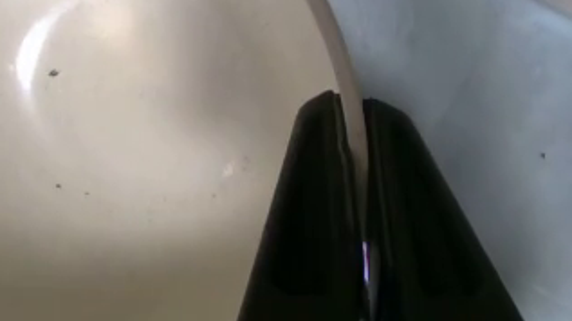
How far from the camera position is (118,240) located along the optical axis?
18.3 cm

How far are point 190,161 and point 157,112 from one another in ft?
0.056

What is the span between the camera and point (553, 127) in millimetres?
590

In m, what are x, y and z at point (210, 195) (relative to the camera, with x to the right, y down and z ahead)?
(-0.022, 0.010, 0.175)

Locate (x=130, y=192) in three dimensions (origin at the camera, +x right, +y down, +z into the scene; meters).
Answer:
(-0.047, 0.009, 0.182)

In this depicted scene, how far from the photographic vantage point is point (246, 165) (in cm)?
16.7

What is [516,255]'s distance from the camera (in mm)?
619

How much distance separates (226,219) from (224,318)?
0.028 meters

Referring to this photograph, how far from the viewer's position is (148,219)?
0.598ft

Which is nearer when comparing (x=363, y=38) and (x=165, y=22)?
(x=165, y=22)

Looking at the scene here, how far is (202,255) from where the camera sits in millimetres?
174

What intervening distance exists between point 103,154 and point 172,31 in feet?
0.149

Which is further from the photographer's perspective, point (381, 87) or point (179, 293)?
point (381, 87)

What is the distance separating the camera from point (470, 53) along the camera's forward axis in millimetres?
600

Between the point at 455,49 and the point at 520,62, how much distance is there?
0.218ft

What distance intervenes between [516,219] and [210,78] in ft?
1.739

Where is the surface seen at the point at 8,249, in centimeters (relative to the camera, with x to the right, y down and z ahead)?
(-8.3, 2.7, 18.1)

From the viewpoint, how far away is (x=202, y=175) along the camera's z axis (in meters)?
0.175

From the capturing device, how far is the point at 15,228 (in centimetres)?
18.2

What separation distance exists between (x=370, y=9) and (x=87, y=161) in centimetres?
49.2
